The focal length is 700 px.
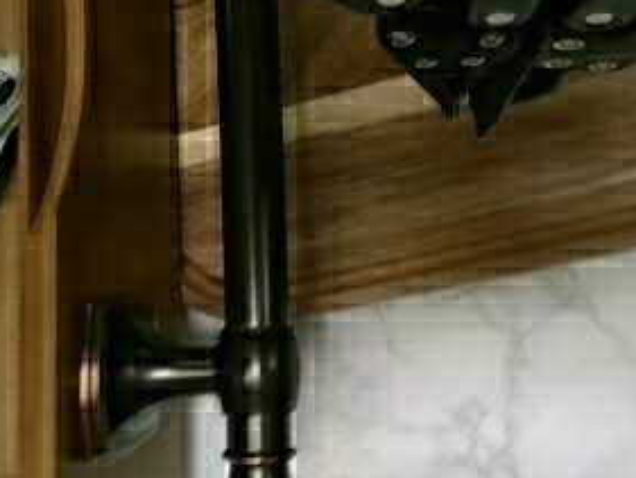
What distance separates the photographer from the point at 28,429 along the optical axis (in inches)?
8.16

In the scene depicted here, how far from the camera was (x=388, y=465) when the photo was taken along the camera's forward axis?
11.72 inches

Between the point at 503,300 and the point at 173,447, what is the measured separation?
0.151m

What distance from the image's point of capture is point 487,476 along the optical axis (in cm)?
28.9

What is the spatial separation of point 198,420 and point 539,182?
17.9 cm

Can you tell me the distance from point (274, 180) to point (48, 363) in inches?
3.58

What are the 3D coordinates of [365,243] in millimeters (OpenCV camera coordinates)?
(20, 2, 299)

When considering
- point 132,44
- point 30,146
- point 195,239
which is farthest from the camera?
point 195,239

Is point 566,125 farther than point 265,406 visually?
Yes

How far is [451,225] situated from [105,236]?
0.453 ft

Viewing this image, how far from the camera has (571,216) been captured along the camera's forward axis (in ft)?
0.925

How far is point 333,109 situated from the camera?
30.5cm

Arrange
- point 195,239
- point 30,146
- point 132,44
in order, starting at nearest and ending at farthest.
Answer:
point 30,146 < point 132,44 < point 195,239

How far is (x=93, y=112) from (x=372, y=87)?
119 mm

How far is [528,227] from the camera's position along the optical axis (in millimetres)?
285

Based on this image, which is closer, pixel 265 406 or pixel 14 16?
pixel 265 406

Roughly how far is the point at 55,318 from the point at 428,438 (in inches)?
6.41

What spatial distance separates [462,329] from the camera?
0.296 metres

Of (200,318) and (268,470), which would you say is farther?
(200,318)

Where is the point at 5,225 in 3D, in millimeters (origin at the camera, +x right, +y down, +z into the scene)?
(-135, -6, 308)

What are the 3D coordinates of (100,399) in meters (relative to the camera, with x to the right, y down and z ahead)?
(-0.067, 0.049, 0.216)

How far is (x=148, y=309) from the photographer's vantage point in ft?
0.833

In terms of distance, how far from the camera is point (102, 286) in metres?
0.238
